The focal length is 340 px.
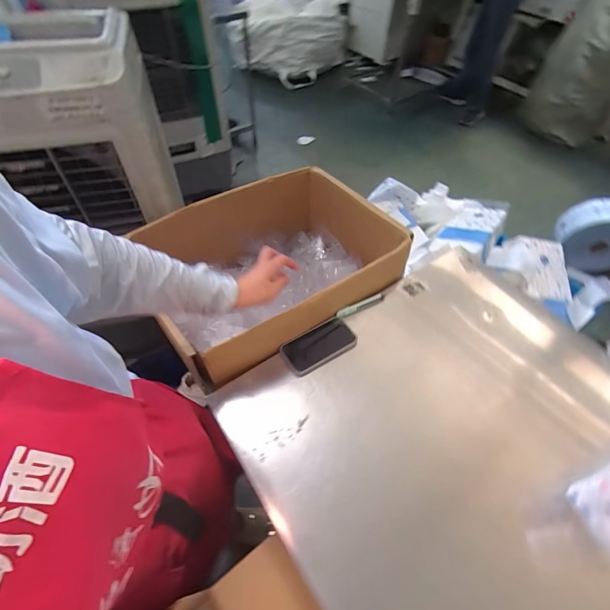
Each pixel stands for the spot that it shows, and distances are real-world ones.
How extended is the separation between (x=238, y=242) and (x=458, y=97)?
2245 millimetres

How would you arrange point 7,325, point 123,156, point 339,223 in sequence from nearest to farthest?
point 7,325, point 123,156, point 339,223

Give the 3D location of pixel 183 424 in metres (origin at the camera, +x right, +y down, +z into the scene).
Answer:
(-0.177, 0.175, 0.499)

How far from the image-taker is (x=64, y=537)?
8.83 inches

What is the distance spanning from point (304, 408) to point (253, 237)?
585mm

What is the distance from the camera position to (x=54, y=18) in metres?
0.61

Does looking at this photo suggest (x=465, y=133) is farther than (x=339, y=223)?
Yes

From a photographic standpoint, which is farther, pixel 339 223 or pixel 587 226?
pixel 587 226

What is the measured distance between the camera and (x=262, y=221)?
994mm

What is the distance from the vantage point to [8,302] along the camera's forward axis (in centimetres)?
19.8

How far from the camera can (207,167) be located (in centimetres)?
182.4

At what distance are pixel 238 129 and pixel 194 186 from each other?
2.181ft

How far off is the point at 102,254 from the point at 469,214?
1224 mm

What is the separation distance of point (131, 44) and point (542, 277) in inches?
62.82

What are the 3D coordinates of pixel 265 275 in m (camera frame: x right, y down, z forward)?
(-0.063, -0.046, 0.539)

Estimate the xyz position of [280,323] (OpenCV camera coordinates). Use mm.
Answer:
(-46, 34, 635)

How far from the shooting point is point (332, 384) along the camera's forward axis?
66.2cm

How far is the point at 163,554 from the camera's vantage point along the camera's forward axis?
1.427ft

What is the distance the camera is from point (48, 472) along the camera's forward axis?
0.691ft

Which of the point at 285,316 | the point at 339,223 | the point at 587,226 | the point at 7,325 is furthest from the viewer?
the point at 587,226

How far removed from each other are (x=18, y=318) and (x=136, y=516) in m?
0.21

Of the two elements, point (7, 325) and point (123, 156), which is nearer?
point (7, 325)

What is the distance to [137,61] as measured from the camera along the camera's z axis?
118.8 cm
